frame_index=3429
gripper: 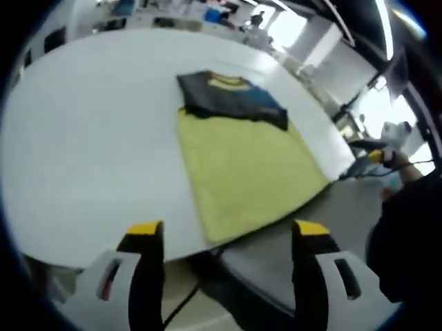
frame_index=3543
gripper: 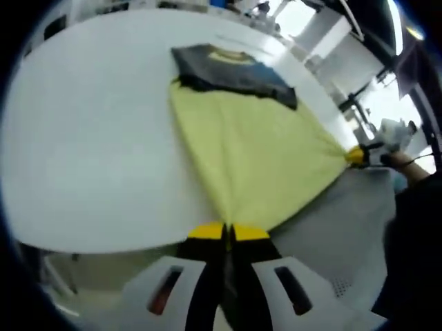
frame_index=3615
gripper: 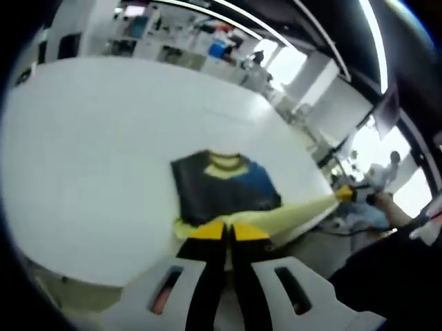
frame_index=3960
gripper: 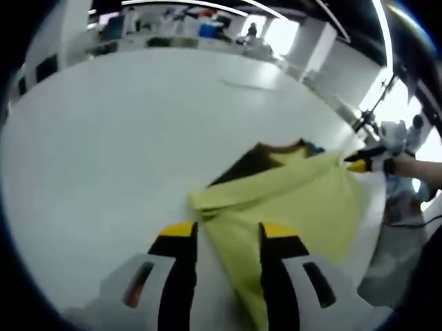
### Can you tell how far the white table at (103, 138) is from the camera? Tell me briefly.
About 15.8 centimeters from the camera.

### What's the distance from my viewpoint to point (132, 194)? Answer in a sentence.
It's roughly 13.0 centimeters from the lens.

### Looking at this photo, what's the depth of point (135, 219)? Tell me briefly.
About 11.6 centimeters from the camera.

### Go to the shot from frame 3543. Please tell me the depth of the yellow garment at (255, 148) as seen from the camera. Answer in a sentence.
It's about 20.2 centimeters away.

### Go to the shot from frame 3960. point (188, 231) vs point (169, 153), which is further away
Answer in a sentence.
The more distant is point (169, 153).

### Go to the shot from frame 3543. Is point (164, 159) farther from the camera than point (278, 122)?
nope

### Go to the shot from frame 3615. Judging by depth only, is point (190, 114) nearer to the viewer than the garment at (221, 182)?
nope

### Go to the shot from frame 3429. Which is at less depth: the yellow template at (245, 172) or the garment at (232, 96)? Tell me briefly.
Should be the yellow template.

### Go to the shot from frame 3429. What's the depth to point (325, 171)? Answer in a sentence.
The depth is 38.8 centimeters.

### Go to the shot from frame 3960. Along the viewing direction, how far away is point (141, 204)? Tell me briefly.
12.7 centimeters.

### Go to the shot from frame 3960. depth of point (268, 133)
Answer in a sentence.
The camera is 26.6 centimeters from point (268, 133).

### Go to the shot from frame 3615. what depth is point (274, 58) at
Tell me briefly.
Roughly 465.6 centimeters from the viewpoint.

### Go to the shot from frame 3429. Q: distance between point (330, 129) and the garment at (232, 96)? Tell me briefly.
approx 61.9 centimeters

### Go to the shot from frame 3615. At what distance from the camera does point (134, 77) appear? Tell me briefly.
Roughly 54.7 centimeters from the viewpoint.

